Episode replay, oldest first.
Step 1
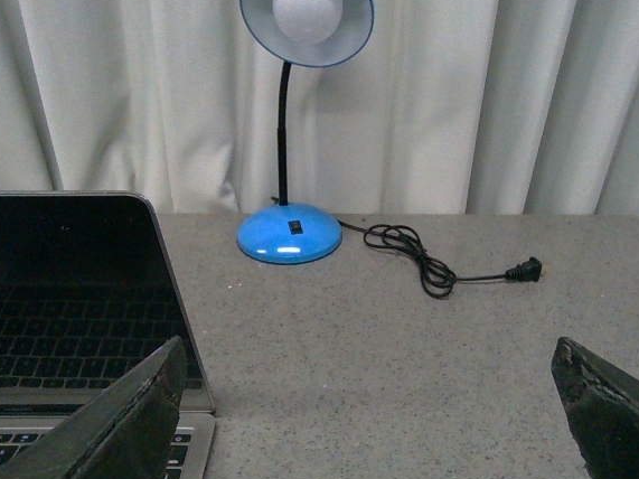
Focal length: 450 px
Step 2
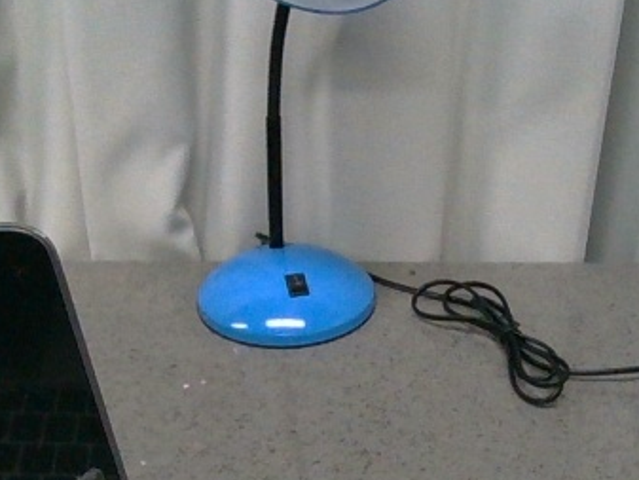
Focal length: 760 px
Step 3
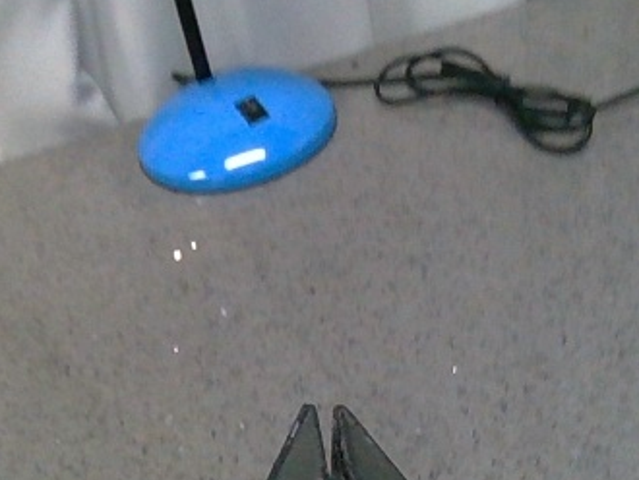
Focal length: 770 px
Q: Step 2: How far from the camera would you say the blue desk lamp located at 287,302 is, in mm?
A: around 550 millimeters
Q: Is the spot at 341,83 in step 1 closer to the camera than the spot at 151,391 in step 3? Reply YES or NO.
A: NO
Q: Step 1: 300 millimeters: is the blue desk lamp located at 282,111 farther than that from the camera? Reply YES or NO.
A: YES
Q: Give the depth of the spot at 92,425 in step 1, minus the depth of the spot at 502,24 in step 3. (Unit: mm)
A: -529 millimeters
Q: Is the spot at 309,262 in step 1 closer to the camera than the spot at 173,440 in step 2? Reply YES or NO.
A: NO
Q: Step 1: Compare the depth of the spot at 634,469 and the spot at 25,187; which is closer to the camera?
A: the spot at 634,469
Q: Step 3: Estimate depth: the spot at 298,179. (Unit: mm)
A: around 483 millimeters
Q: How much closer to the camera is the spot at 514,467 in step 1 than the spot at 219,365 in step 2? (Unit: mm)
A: 209 millimeters
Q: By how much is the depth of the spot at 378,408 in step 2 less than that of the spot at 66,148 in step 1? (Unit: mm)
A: 134 millimeters
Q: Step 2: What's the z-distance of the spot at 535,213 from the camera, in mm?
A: around 651 millimeters
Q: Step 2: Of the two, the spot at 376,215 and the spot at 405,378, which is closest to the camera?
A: the spot at 405,378
